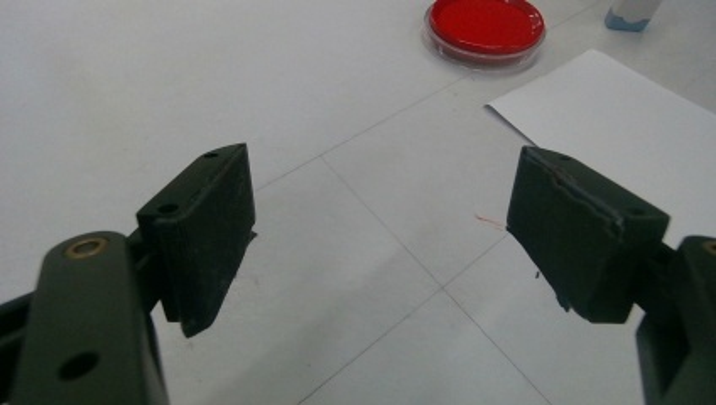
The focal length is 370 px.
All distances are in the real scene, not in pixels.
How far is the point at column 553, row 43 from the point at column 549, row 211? approx. 22.1 centimeters
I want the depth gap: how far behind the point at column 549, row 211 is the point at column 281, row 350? approx. 5.2 centimeters
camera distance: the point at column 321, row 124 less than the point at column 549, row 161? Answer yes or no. no
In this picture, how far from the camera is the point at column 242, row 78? approx. 23.3 centimeters
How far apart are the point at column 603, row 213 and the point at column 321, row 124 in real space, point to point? approx. 16.2 centimeters
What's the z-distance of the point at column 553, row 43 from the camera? approx. 25.5 centimeters
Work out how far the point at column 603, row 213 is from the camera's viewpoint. approx. 7.2 centimeters
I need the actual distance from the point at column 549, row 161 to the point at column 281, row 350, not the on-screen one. approx. 11.4 centimeters
